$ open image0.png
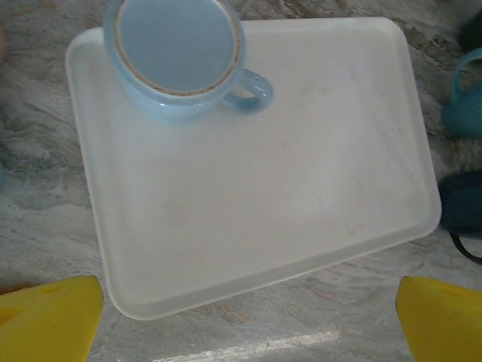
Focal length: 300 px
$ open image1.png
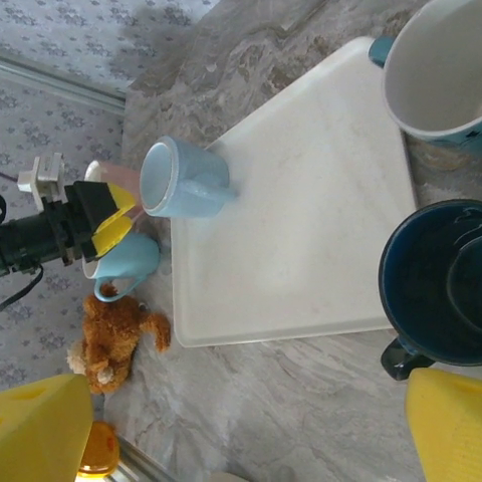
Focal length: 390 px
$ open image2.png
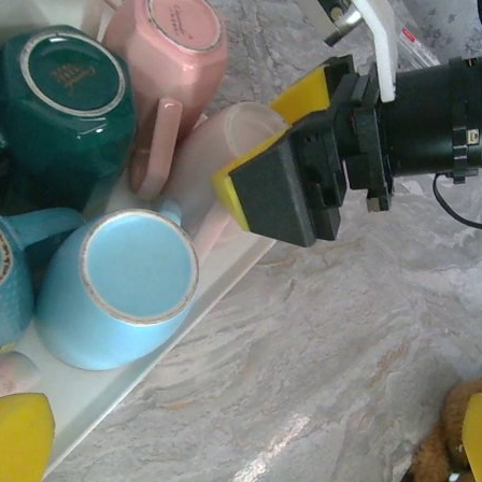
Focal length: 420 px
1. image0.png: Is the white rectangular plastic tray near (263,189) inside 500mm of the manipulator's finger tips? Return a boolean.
True
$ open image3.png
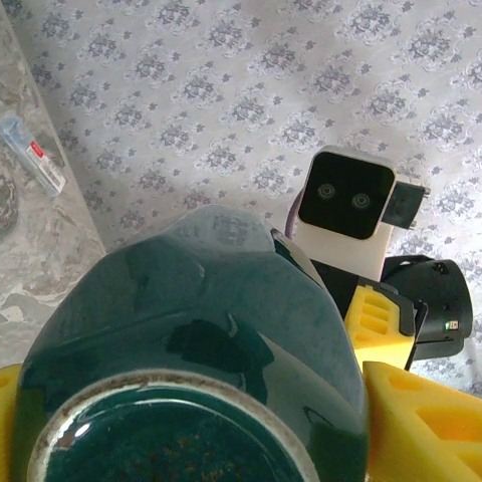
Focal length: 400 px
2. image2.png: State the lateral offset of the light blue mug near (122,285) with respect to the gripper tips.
61mm to the left.
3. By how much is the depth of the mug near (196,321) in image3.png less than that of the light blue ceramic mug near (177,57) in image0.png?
151mm.
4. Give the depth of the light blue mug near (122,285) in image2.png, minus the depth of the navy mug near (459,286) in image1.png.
-89mm.
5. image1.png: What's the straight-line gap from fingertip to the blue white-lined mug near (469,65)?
264mm.
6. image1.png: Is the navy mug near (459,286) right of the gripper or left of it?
Right.
